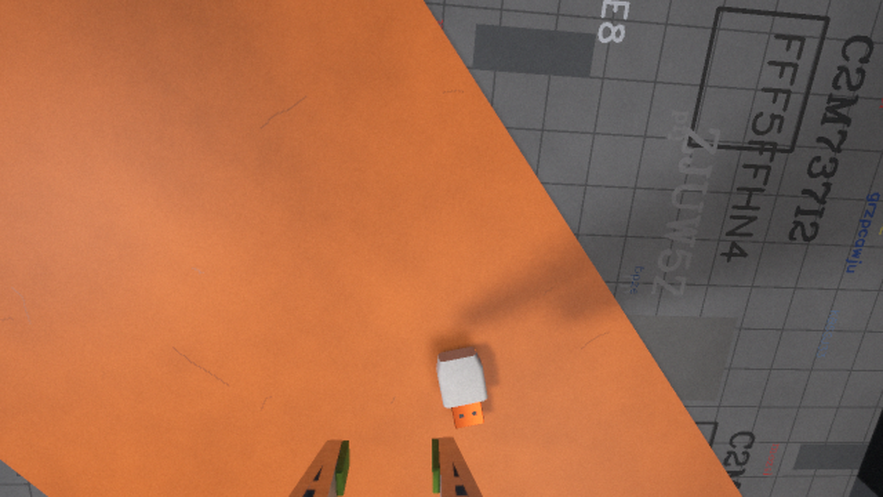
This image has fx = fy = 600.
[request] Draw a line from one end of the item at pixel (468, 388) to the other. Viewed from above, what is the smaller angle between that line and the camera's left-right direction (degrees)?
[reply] 81°
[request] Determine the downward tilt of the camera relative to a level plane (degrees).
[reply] 69°
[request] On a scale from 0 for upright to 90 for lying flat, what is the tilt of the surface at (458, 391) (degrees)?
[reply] 90°
